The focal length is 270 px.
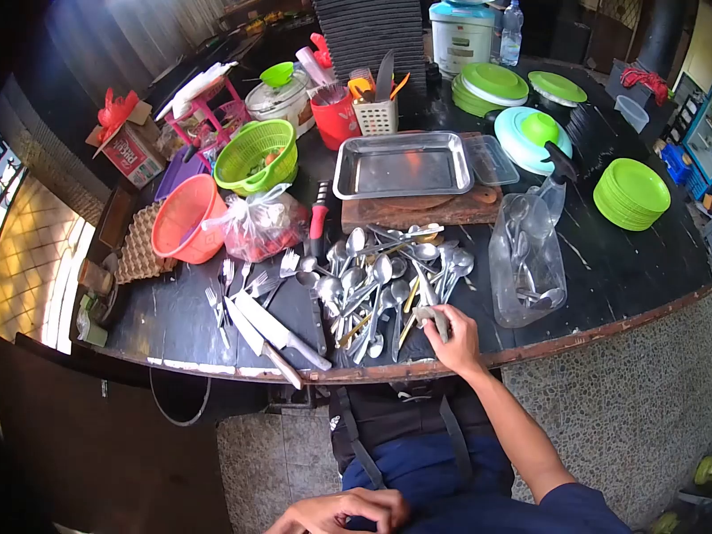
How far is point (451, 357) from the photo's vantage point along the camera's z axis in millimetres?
423

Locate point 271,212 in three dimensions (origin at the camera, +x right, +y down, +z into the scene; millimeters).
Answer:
(-187, -117, 570)

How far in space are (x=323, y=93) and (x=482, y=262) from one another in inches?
24.14

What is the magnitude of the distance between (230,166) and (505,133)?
31.11 inches

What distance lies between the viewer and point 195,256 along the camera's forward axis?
2.096 feet

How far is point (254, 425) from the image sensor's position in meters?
1.30

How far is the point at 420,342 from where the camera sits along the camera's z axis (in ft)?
1.63

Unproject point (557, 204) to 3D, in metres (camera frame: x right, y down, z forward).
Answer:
(0.394, -0.124, 0.419)

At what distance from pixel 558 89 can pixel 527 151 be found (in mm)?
356

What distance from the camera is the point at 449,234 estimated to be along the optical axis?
0.57 m

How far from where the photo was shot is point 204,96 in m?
0.56

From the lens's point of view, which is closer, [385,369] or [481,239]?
[385,369]

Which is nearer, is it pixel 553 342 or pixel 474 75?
pixel 553 342

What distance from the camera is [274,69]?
68.2cm

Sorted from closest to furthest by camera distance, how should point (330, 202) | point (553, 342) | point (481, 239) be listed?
point (553, 342) < point (481, 239) < point (330, 202)

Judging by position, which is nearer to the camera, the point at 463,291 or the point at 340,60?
the point at 463,291

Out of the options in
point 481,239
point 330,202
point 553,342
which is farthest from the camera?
point 330,202

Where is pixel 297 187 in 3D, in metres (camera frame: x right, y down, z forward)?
(-0.204, -0.269, 0.894)

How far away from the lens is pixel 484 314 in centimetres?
48.5

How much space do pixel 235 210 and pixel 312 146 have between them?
43.2cm

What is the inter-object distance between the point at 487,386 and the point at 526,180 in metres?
0.53

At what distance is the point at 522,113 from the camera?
0.55 meters

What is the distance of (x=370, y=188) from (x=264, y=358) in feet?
1.45
